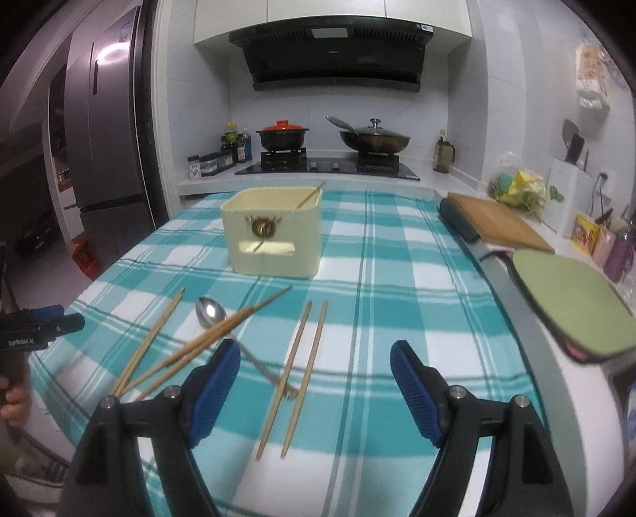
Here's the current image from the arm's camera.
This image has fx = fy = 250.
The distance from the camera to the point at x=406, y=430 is 0.20 m.
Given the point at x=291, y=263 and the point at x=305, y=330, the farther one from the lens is the point at x=291, y=263.
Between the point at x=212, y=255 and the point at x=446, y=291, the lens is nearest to the point at x=446, y=291.
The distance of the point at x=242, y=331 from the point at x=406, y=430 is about 0.24 m.
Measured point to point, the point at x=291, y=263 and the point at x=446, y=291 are 0.27 m apart.
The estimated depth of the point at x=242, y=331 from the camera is 0.32 m.
